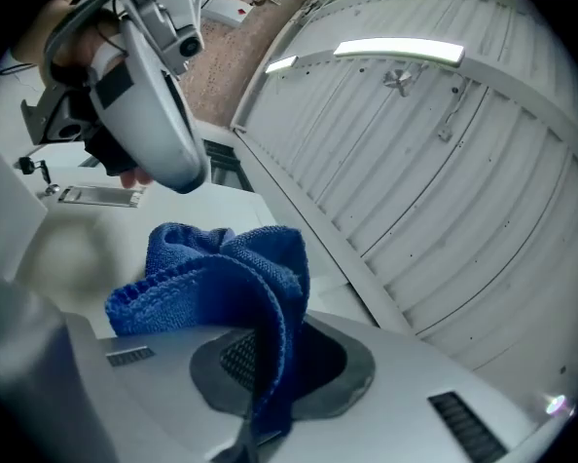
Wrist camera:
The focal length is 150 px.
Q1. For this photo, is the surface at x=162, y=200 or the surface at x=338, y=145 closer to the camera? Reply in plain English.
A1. Comparing the surface at x=162, y=200 with the surface at x=338, y=145, the nearer to the camera is the surface at x=162, y=200.

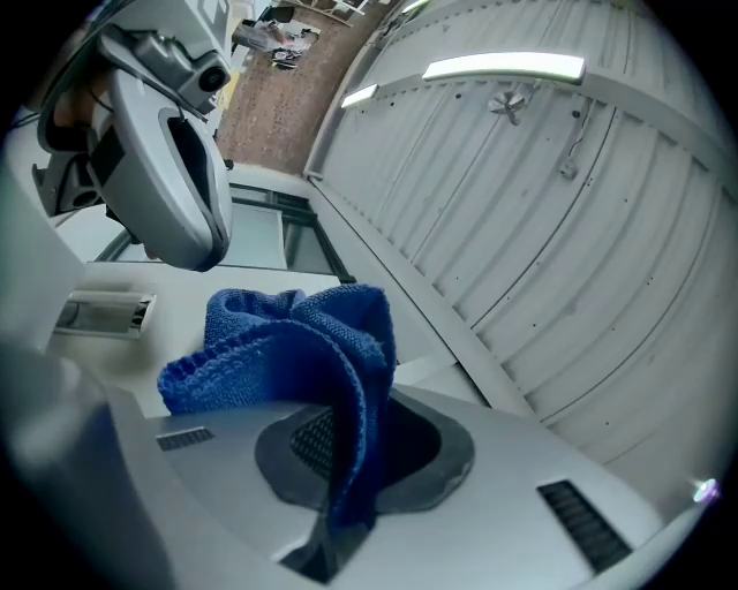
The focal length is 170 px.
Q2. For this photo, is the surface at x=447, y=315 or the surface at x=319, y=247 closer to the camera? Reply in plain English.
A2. Comparing the surface at x=447, y=315 with the surface at x=319, y=247, the nearer to the camera is the surface at x=447, y=315.

